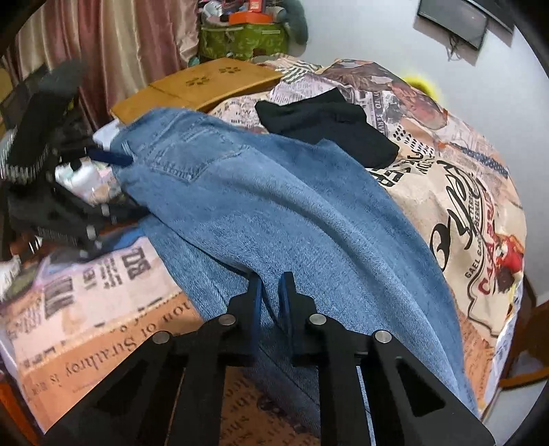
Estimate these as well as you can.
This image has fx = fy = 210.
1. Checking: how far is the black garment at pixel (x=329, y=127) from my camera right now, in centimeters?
39.8
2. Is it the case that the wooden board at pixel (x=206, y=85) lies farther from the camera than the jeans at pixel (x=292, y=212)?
Yep
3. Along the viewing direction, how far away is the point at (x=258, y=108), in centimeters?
39.1
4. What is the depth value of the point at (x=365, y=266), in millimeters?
127
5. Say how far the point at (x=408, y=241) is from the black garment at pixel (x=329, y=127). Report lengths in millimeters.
325
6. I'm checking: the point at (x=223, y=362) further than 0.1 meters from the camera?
Nope
